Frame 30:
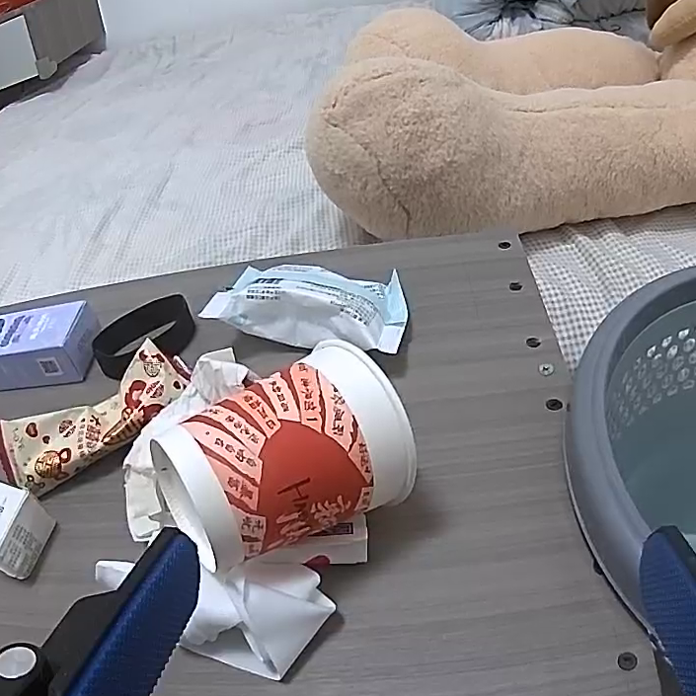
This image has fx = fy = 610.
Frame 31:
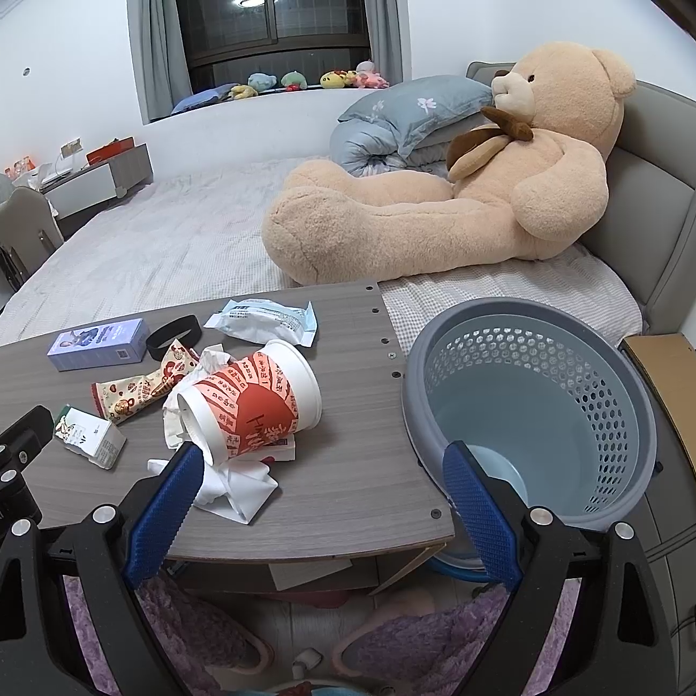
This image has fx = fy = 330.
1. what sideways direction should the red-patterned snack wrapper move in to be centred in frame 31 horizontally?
right
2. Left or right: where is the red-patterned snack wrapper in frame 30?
left
